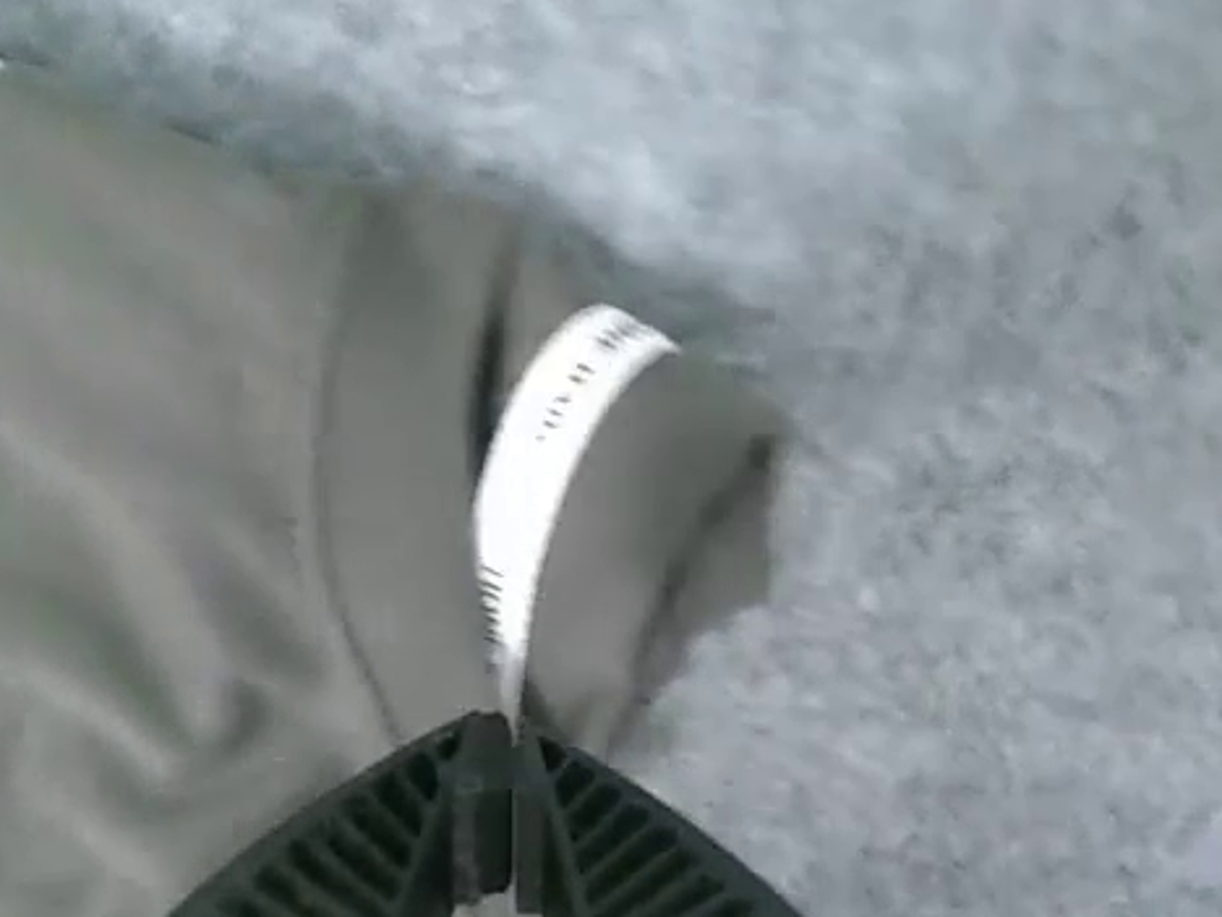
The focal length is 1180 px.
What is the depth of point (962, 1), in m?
0.15
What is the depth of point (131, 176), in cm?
15.6
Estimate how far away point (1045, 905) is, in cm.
20.0
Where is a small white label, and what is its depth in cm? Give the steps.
Pixel: (599, 351)
Edge pixels: (485, 625), (618, 313)
Size in pixels = sqrt((618 - 485)^2 + (625 - 313)^2) = 339 px
Physical size: about 4.8 cm
Depth = focal length * physical size / size in pixels = 1180 * 4.8 / 339 = 16.7 cm
